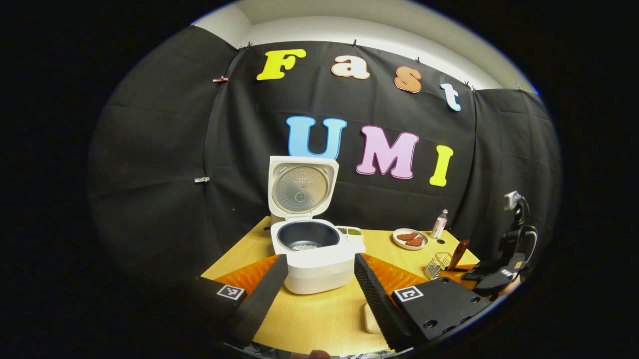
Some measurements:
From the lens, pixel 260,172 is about 84.8 centimetres away.
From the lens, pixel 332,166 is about 52.3 centimetres away.
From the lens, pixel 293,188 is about 52.8 centimetres away.
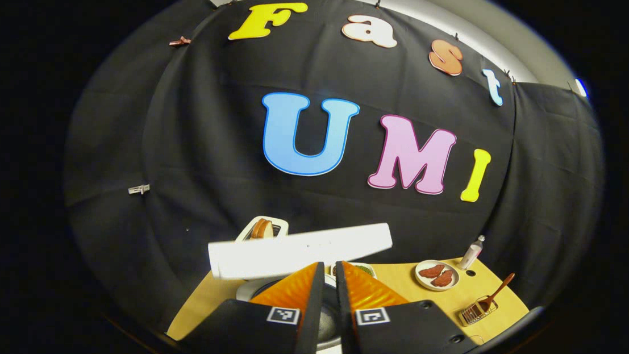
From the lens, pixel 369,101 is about 55.1 centimetres away.
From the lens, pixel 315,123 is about 56.3 centimetres away.
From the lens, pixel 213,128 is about 54.5 centimetres away.
